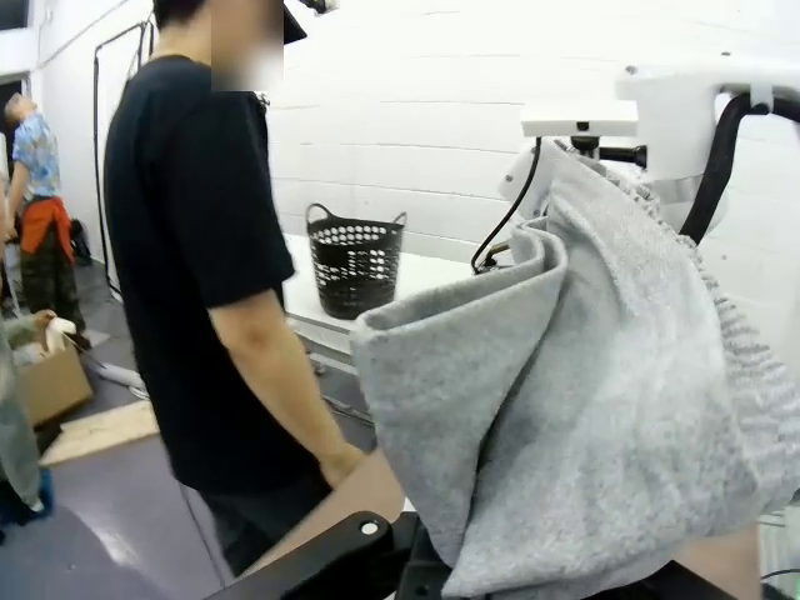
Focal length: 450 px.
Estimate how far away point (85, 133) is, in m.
2.96
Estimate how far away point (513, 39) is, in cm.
145.6
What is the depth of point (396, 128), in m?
1.79
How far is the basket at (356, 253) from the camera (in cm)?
106.7
